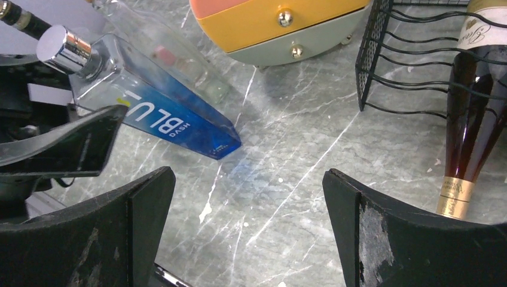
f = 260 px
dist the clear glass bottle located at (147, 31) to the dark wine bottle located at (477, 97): 16.5in
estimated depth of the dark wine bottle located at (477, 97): 12.0in
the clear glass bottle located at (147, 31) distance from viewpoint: 13.4in
